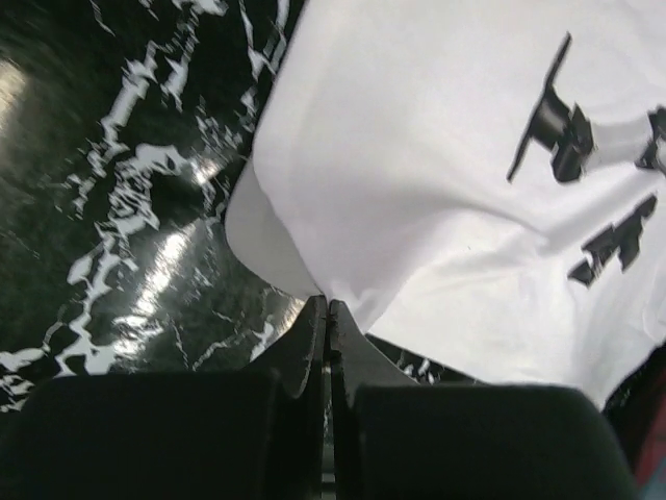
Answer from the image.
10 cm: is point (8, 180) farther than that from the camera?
Yes
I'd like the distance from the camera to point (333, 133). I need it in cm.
24 cm
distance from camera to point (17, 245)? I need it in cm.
18 cm
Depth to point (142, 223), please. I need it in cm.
21 cm
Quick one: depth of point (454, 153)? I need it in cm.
29 cm
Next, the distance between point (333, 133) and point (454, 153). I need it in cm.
10 cm
